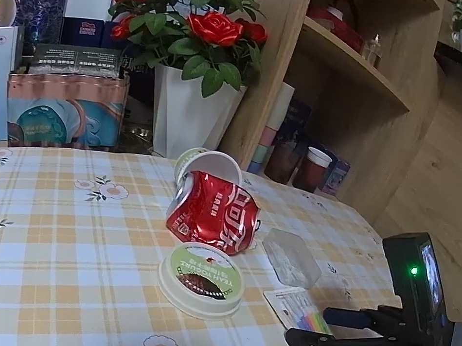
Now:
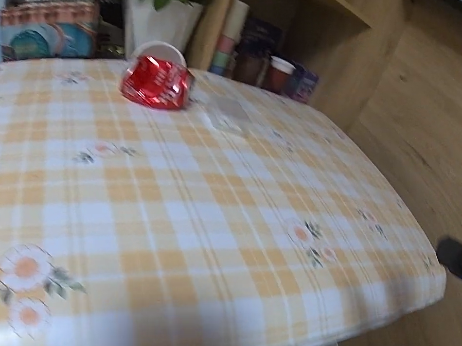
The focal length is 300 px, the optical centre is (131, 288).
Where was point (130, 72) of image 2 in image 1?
[182, 198]
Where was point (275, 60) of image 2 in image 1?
[312, 152]
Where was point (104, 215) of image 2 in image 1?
out of view
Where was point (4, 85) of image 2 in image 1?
[10, 193]
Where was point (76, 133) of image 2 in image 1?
[121, 318]
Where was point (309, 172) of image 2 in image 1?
hidden
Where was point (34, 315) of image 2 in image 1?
out of view
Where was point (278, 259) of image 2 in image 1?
out of view
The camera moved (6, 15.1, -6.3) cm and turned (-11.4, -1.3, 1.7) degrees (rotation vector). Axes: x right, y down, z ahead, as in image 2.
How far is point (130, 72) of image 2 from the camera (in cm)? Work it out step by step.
In image 1: (182, 198)
Lens distortion: too large to triangulate
Depth ≈ 33.7 cm
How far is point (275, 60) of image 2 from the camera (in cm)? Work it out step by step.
In image 1: (312, 152)
Lens distortion: too large to triangulate
Depth ≈ 53.8 cm
